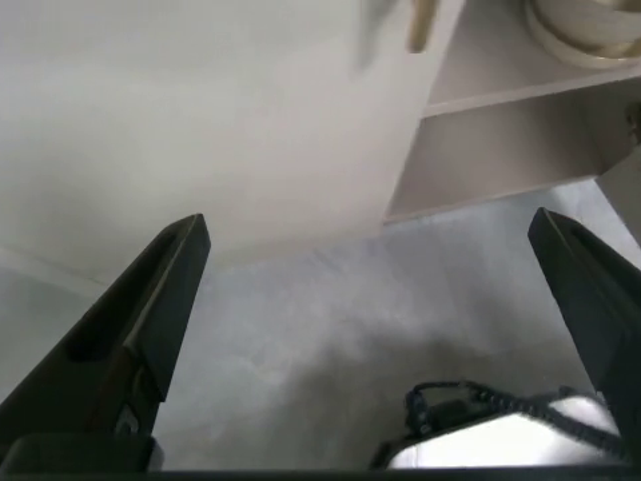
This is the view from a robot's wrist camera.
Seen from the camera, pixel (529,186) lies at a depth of 0.669m.
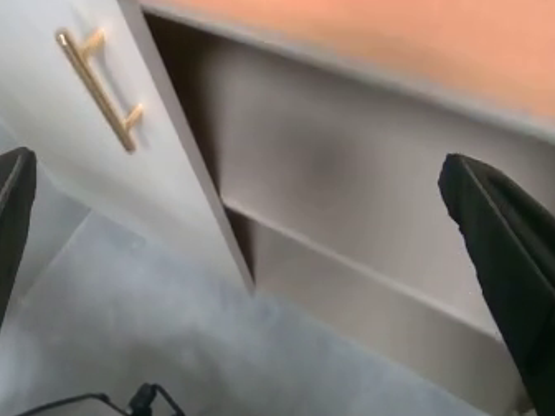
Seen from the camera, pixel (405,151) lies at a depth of 0.625m.
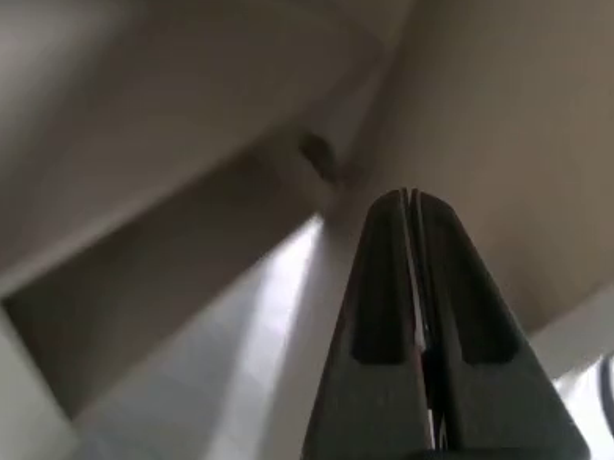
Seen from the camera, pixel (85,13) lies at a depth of 0.407m.
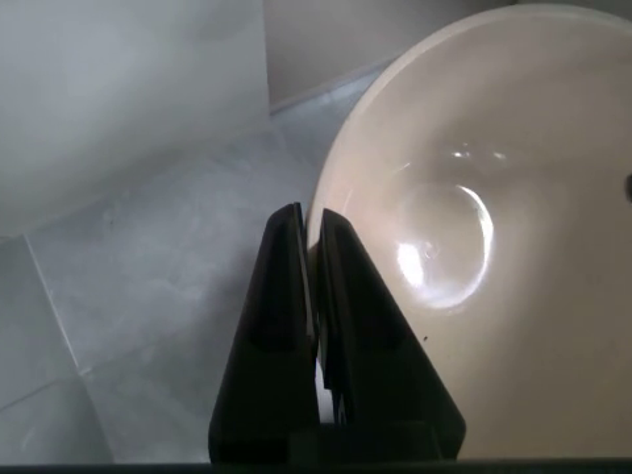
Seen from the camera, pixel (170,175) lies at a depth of 0.689m.
